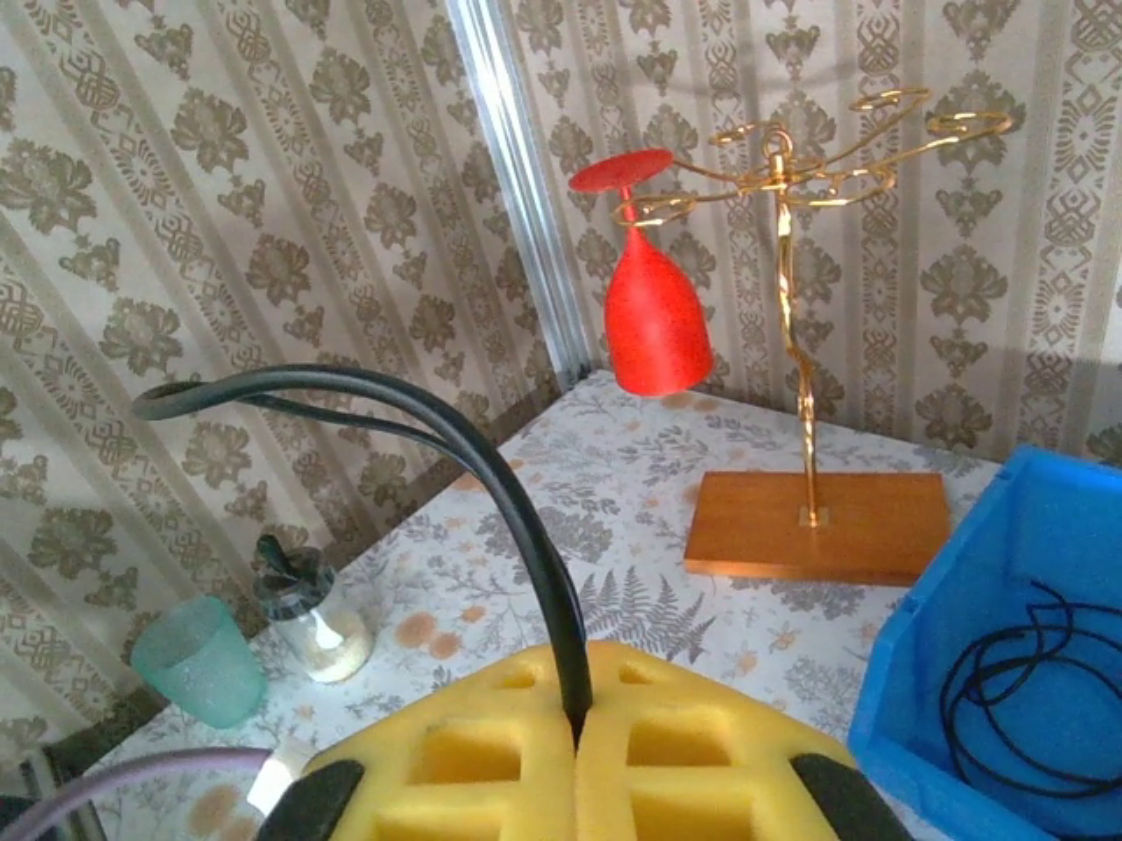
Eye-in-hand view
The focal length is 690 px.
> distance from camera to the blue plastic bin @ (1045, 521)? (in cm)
47.4 cm
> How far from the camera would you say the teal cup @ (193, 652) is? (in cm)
54.8 cm
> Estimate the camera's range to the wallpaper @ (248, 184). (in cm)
64.6 cm
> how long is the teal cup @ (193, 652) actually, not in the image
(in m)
0.111 m
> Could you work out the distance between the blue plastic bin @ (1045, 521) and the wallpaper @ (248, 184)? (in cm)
72.4 cm
